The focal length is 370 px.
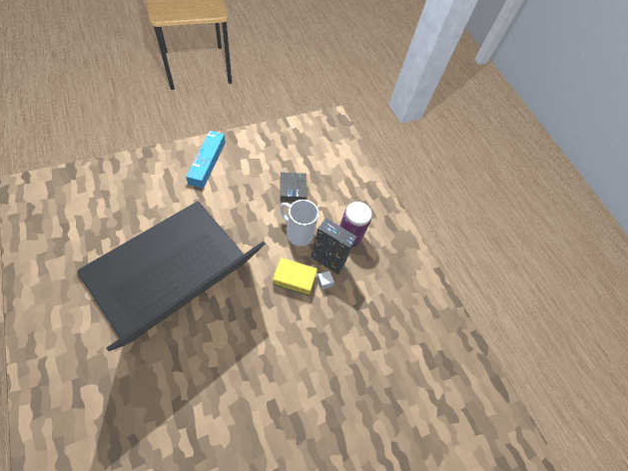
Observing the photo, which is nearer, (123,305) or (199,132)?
(123,305)

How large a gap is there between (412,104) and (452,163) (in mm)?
465

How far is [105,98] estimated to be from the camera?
2362 millimetres

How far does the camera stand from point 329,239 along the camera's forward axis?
0.88 meters

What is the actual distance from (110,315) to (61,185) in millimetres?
427

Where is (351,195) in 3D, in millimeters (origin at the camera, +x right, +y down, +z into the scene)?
(114, -122, 1121)

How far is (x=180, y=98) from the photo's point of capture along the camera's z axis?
2.44 m

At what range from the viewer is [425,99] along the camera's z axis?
7.976ft

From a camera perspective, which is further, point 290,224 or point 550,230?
point 550,230

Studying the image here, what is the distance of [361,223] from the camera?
3.023 feet

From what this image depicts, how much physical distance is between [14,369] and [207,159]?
0.67 m

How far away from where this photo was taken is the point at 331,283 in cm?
94.8

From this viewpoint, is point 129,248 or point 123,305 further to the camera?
point 129,248

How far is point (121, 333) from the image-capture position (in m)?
0.84

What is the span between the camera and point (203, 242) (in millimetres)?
974

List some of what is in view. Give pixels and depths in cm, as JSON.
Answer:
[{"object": "laptop", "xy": [161, 270], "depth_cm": 92.5}, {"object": "box", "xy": [332, 245], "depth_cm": 88.9}, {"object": "sponge", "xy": [295, 276], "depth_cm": 93.0}, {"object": "jar", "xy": [356, 220], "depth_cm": 92.3}]

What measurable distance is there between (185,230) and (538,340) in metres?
1.83

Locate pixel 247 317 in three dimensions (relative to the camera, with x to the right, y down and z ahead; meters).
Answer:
(-0.162, 0.200, 0.905)
